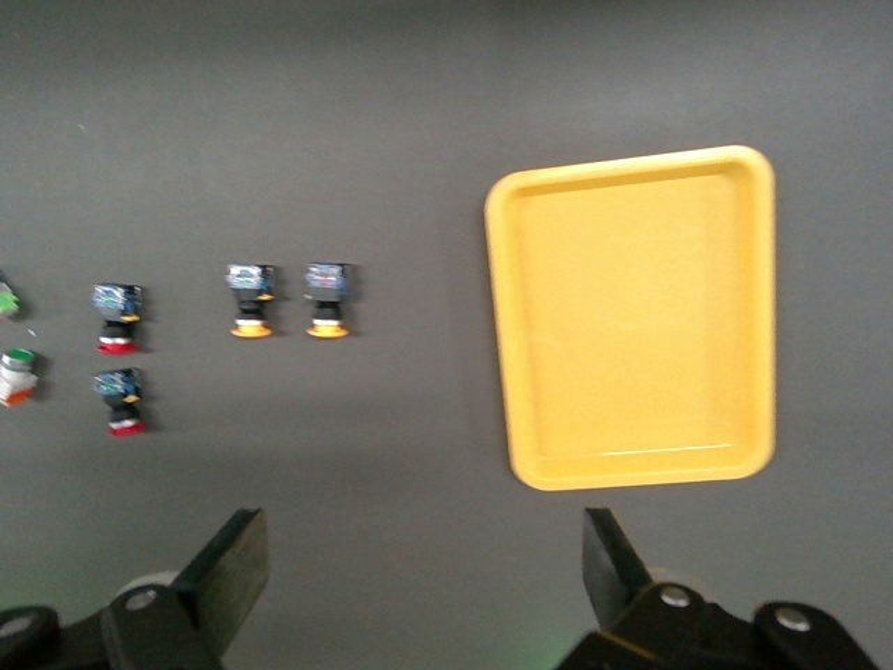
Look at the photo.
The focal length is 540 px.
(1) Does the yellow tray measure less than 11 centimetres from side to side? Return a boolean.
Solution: false
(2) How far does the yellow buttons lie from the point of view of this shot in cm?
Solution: 57.8 centimetres
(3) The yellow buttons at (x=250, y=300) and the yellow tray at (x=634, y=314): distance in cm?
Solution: 40.5 centimetres
